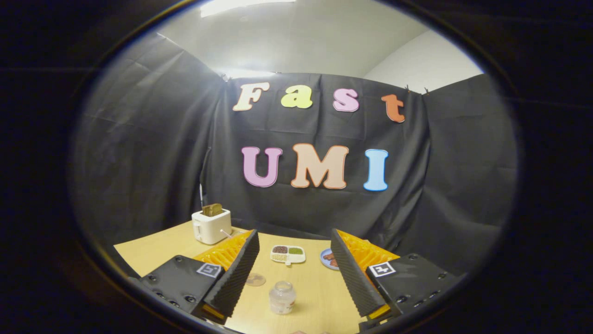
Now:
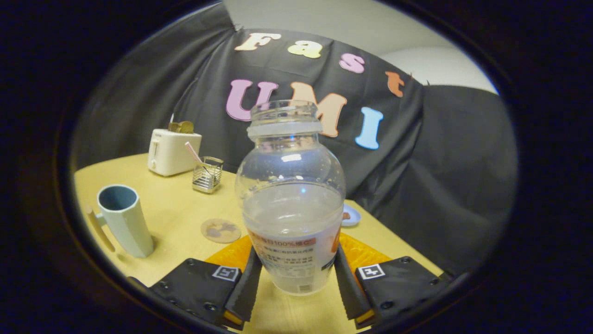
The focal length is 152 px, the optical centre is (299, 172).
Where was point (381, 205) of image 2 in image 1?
[398, 236]
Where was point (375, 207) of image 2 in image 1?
[392, 239]
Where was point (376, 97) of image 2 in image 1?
[378, 133]
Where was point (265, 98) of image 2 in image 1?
[275, 164]
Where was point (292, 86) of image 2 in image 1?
[295, 150]
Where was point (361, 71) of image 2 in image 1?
[356, 107]
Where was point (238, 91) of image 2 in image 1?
[250, 159]
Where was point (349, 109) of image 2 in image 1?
[352, 157]
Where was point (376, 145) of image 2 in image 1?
[385, 186]
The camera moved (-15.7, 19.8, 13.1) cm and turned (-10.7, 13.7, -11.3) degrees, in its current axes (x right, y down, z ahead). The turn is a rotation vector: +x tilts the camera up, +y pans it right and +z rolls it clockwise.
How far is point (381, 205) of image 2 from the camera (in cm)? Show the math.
Match in image 1: (398, 236)
Lens distortion: too large to triangulate
Estimated depth ≈ 83.6 cm
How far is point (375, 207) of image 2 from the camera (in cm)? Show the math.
Match in image 1: (392, 239)
Lens distortion: too large to triangulate
Estimated depth ≈ 82.6 cm
